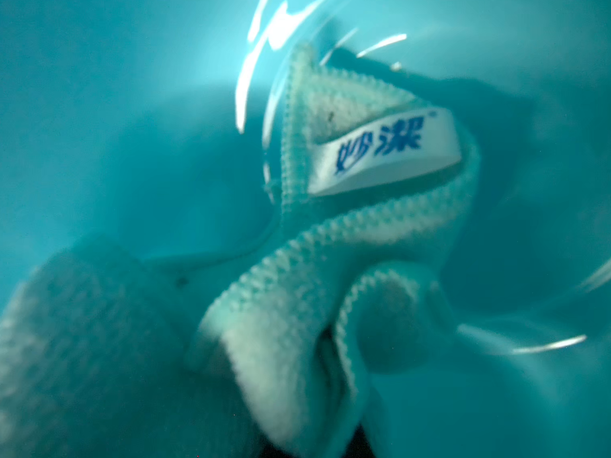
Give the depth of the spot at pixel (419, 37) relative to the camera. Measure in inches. 2.6
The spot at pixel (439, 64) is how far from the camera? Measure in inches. 2.6
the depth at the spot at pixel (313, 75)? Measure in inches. 2.7
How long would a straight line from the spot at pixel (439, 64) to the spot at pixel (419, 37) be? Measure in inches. 0.3
